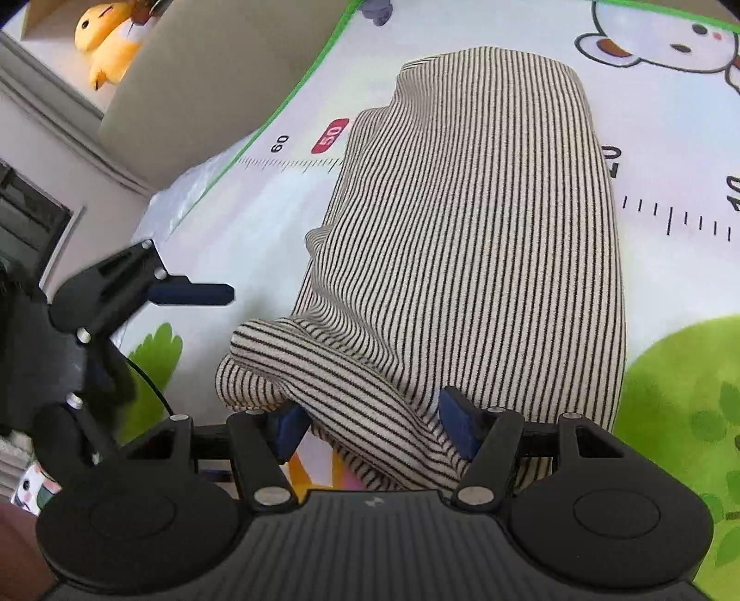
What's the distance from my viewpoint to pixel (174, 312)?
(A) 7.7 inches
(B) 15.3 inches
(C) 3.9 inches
(B)
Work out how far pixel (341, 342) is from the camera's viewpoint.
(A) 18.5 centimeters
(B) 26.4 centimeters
(A)
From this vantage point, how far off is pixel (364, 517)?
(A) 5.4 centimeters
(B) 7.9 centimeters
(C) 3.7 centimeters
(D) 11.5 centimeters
(A)
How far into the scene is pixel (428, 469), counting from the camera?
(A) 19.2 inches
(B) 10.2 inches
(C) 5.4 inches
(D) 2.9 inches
(C)
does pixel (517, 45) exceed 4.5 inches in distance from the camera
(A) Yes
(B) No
(A)
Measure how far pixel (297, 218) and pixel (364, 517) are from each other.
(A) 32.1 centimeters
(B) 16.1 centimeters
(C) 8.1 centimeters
(A)
